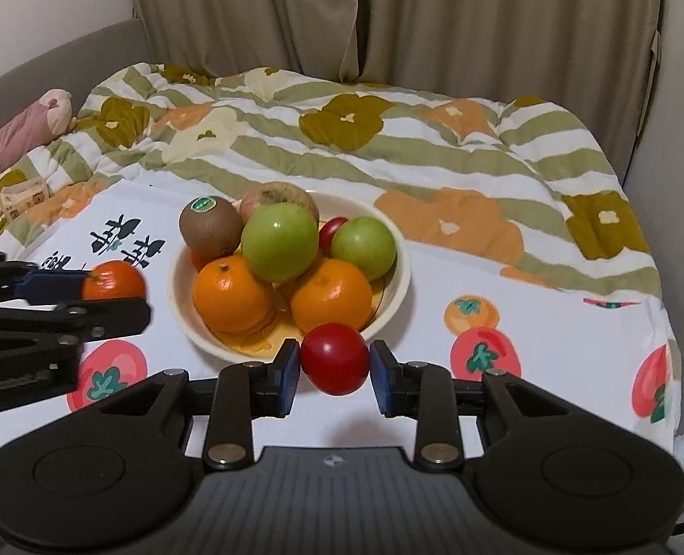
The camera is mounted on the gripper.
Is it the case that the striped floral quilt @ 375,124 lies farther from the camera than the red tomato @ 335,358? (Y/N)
Y

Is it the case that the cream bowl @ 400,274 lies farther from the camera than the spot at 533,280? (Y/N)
N

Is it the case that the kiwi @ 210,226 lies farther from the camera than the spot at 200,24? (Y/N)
N

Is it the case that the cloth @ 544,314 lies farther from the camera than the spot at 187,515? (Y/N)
Y

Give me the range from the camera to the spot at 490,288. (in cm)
It's about 31.0 centimeters away.

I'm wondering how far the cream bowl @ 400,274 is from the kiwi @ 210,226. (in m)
About 0.151 meters apart.

